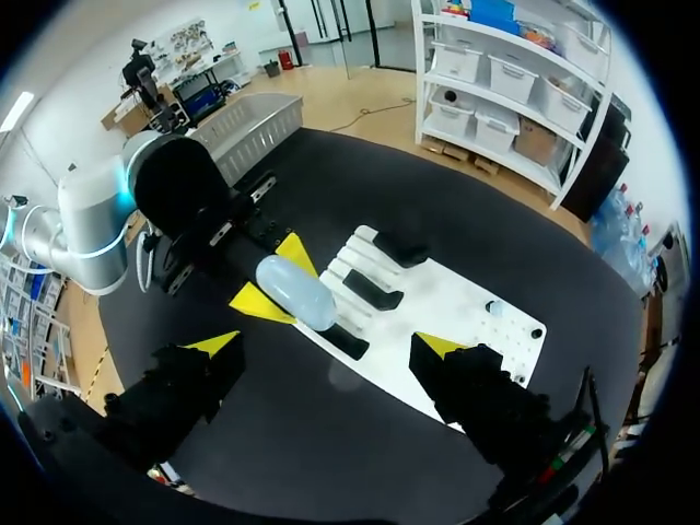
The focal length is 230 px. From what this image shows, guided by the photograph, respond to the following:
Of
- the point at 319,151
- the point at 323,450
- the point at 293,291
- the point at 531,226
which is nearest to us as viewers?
the point at 293,291

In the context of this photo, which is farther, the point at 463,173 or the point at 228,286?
the point at 463,173

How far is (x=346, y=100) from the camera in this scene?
204.5 centimetres

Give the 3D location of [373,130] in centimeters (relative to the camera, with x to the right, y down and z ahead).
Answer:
(30.8, -102.0, 168.8)

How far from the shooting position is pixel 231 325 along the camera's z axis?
0.899ft

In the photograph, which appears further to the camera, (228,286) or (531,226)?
(531,226)

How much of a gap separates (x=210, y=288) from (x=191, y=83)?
12.766 feet

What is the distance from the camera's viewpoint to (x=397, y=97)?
194.8cm

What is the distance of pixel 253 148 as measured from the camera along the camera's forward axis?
0.406 metres

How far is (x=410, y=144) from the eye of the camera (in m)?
1.532

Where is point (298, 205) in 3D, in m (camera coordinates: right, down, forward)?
(-0.059, -0.078, 0.353)

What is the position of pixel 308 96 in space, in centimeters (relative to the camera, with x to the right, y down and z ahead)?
(-31.5, -185.5, 224.0)

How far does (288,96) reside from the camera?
1.449 ft

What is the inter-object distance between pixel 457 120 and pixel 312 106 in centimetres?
155.3

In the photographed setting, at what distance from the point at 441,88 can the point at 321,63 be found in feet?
9.752

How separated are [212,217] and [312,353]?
0.580ft

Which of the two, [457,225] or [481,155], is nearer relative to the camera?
[457,225]

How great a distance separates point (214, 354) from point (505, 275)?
0.316m

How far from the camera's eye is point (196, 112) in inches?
99.24

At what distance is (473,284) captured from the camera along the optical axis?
0.792 feet

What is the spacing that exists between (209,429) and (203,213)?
27.3 cm

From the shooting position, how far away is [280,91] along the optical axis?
251.8 centimetres

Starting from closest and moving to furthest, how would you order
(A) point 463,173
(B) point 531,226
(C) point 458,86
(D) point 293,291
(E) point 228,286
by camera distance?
1. (D) point 293,291
2. (E) point 228,286
3. (B) point 531,226
4. (A) point 463,173
5. (C) point 458,86
